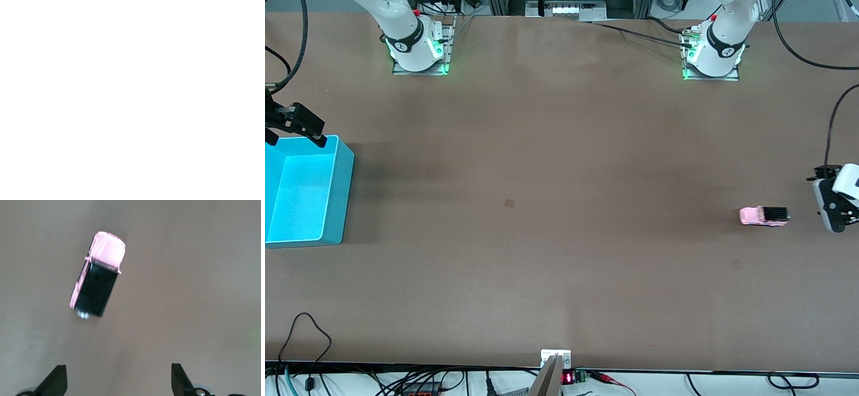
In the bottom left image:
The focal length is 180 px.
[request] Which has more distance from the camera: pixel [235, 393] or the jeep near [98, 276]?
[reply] pixel [235, 393]
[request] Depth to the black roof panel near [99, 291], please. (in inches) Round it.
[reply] 10
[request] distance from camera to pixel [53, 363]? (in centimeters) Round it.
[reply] 30
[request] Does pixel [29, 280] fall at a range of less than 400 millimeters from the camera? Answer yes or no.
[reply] Yes.
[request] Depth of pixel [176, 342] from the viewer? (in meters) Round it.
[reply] 0.37
